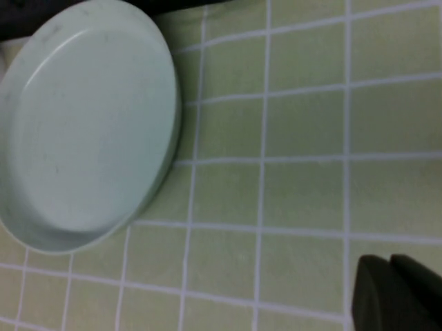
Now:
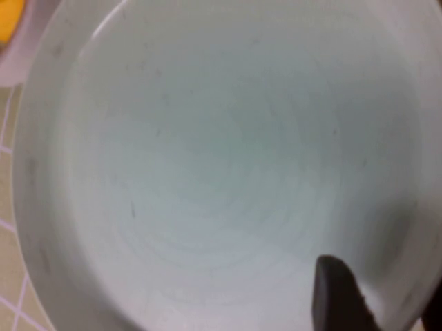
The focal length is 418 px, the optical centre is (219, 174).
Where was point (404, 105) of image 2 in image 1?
[164, 82]
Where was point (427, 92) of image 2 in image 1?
[171, 74]
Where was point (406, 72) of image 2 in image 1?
[163, 68]
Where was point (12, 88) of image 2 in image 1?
out of view
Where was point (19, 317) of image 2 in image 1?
out of view
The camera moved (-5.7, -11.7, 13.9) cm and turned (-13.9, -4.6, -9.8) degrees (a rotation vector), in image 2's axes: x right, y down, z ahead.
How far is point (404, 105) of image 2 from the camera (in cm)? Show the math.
Same point in image 1: (164, 82)
Lens distortion: small
Corrected for the turn = (164, 82) rotated by (13.9, 4.6, 9.8) degrees = (221, -37)
Shift in x = 221 - 404 = -183 px
Pixels from centre = 221 - 219 = 2 px
Depth = (focal length * move right - pixels from centre * move ahead) / shift = (418 * (-5.7) - 2 * 13.9) / (-183) = (-2382.6 - 27.8) / (-183) = -2410.4 / (-183) = 13.2 cm
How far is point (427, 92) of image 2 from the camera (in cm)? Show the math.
Same point in image 1: (171, 74)
Lens distortion: small
Corrected for the turn = (171, 74) rotated by (13.9, 4.6, 9.8) degrees = (230, -46)
Shift in x = 230 - 427 = -197 px
Pixels from centre = 230 - 219 = 11 px
Depth = (focal length * move right - pixels from centre * move ahead) / shift = (418 * (-5.7) - 11 * 13.9) / (-197) = (-2382.6 - 152.9) / (-197) = -2535.5 / (-197) = 12.9 cm
